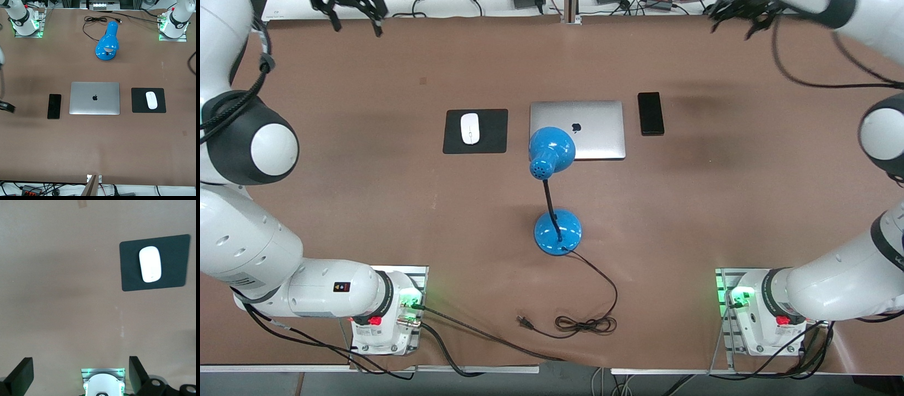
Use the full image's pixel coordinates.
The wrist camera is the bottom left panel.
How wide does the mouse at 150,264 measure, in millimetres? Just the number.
61
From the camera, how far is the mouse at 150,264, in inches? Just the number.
19.6
